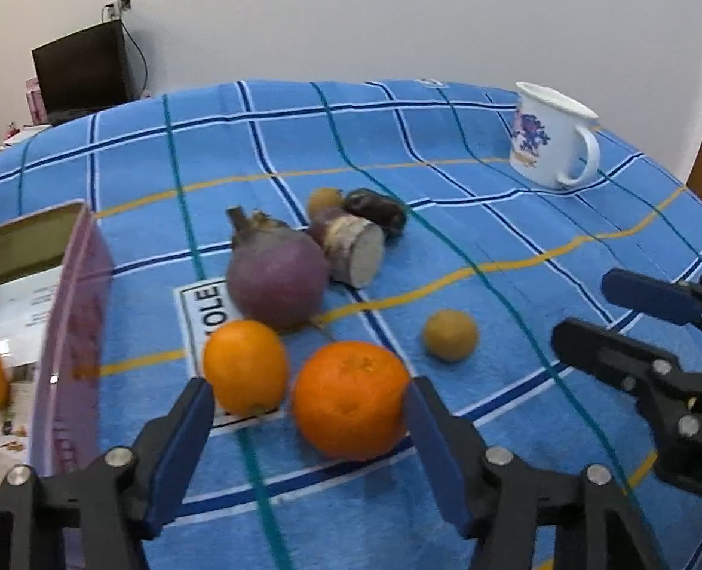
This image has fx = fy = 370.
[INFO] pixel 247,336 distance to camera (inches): 5.3
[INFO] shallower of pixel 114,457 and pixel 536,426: pixel 114,457
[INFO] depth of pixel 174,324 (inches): 6.8
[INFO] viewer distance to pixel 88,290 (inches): 6.0
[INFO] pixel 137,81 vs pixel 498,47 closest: pixel 498,47
